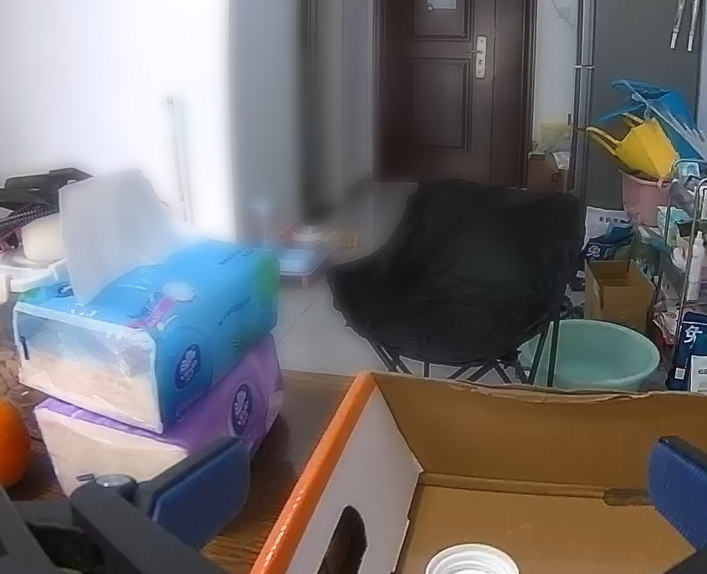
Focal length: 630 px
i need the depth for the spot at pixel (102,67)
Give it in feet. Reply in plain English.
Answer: Somewhere near 8.6 feet.
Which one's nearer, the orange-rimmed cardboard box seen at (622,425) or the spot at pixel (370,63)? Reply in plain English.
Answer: The orange-rimmed cardboard box seen at (622,425) is closer to the camera.
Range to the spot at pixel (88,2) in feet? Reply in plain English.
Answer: 8.3 feet.
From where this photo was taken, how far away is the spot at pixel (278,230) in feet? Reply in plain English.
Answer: About 10.5 feet from the camera.
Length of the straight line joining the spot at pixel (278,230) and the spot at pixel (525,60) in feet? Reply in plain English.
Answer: About 7.5 feet apart.
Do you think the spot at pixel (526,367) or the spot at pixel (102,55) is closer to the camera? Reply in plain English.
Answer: The spot at pixel (526,367), I think.
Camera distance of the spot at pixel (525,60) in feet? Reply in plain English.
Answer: The spot at pixel (525,60) sits about 13.7 feet away.
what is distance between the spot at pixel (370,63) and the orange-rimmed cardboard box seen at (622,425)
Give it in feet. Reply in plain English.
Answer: They're about 14.8 feet apart.
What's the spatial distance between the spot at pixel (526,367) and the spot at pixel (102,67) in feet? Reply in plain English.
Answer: Close to 7.5 feet.
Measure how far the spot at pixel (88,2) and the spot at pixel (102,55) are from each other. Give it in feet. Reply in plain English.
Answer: Approximately 0.9 feet.
